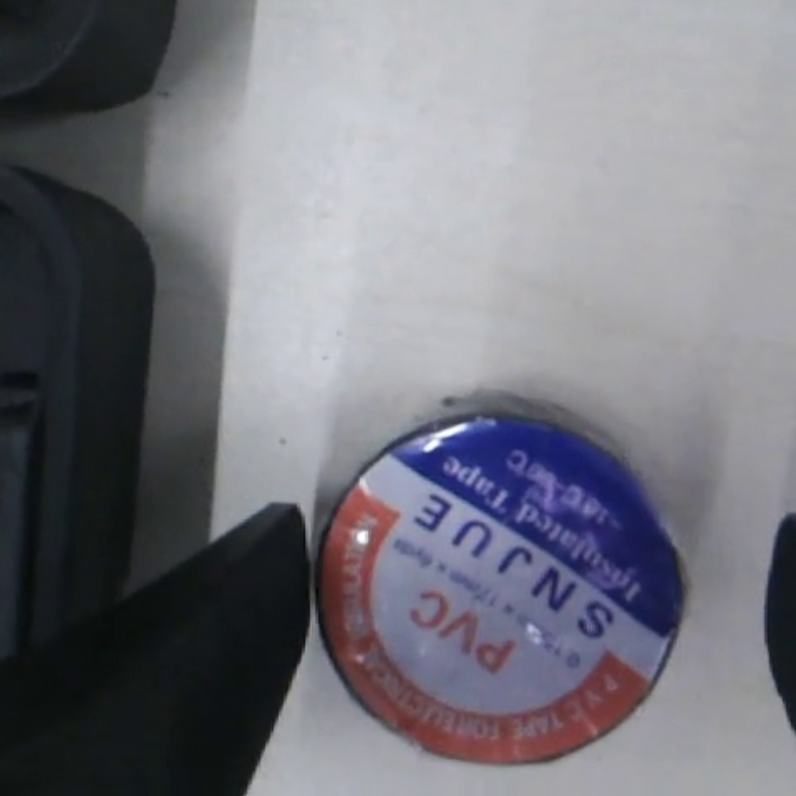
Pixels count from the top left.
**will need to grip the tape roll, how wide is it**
I'd say 5.0 cm.

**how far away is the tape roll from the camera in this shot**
The depth is 11.7 cm.

